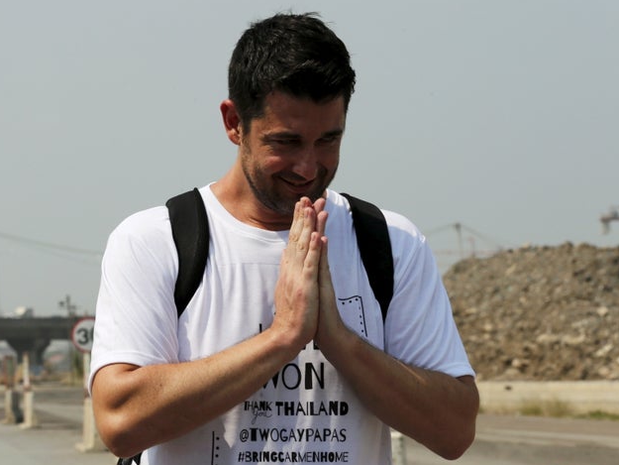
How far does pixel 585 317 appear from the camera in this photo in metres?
39.7

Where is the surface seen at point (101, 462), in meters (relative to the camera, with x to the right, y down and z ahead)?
(-3.15, 3.48, 18.83)

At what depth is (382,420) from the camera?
3.10m

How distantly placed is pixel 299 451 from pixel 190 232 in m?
0.62

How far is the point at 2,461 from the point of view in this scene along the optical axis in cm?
1948

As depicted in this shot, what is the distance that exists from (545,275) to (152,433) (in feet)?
145

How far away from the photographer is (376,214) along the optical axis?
10.8ft

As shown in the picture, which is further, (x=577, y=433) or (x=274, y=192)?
(x=577, y=433)

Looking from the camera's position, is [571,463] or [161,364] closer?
[161,364]

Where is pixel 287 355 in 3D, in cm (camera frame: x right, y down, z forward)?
(-5, 29, 292)

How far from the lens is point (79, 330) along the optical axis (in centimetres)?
2148

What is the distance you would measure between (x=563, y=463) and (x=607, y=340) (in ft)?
64.3

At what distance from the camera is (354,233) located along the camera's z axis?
329cm

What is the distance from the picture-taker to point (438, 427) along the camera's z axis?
314cm

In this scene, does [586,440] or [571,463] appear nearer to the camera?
[571,463]

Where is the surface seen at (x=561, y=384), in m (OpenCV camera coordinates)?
(5.98, 3.60, 29.62)

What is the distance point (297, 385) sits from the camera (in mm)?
3062

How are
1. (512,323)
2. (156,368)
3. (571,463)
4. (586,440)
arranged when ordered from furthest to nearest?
(512,323), (586,440), (571,463), (156,368)

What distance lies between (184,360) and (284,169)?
538 mm

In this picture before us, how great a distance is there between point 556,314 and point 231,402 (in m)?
38.9

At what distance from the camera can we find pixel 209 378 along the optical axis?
2937mm

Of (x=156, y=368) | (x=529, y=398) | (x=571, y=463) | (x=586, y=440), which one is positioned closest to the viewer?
(x=156, y=368)

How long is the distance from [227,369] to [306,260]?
1.06 ft
